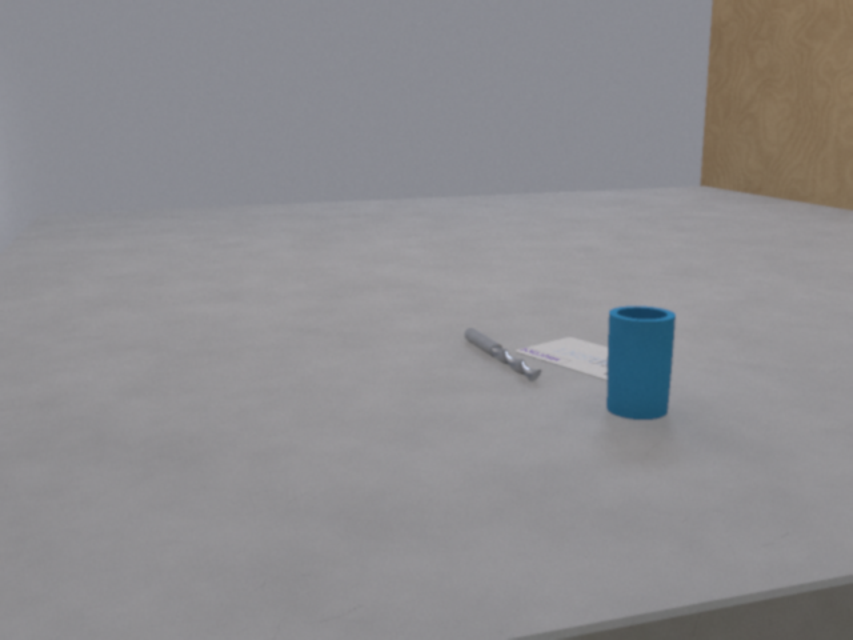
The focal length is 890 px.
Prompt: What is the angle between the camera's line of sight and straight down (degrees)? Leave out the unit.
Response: 76

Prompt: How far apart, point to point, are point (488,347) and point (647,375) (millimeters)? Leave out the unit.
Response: 140

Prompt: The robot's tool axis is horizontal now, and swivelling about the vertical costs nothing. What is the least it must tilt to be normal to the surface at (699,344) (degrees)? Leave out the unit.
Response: 90

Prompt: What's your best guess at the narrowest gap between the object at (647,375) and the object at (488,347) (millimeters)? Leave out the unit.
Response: 50

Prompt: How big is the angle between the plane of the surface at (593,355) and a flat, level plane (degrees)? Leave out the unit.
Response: 0

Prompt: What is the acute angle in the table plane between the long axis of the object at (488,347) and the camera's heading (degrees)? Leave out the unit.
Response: 20

